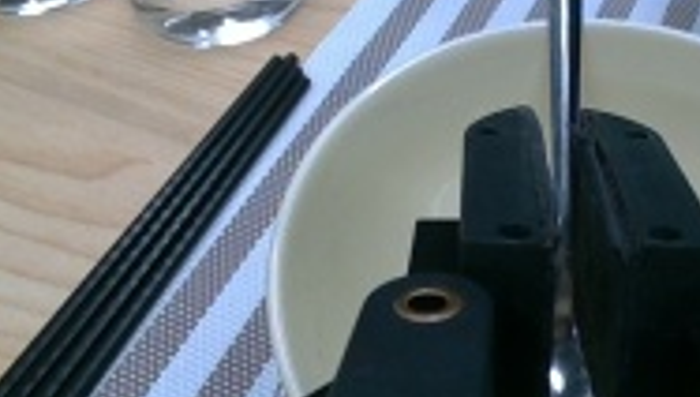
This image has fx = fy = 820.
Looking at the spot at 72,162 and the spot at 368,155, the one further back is the spot at 72,162.
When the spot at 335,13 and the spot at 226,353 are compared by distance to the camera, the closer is the spot at 226,353.
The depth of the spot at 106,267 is 9 inches.
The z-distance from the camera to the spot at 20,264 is 10 inches.
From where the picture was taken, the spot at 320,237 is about 6 inches away.
